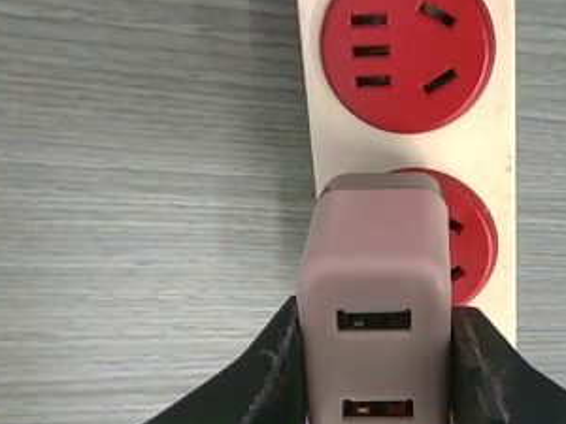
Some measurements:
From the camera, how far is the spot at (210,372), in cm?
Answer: It's about 23.4 centimetres away.
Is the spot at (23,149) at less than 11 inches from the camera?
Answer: Yes.
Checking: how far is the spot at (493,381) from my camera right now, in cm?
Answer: Its depth is about 9.6 centimetres.
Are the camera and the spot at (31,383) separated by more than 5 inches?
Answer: Yes.
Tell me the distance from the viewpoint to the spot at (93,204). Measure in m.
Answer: About 0.205 metres.
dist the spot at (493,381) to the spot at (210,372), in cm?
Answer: Close to 14.9 centimetres.
